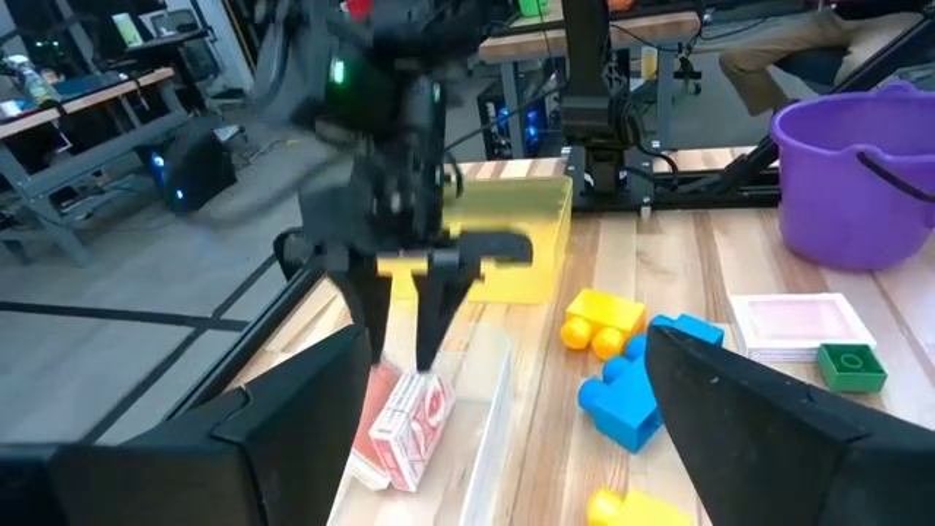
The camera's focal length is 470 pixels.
Query: For the next grasp on the pink-backed card pack near column 786, row 322, shift left or shift right?
Result: Going by the photo, right.
Query: What's the approach distance from the fingertips to the pink-backed card pack near column 786, row 322?
Result: Looks like 10.5 inches.
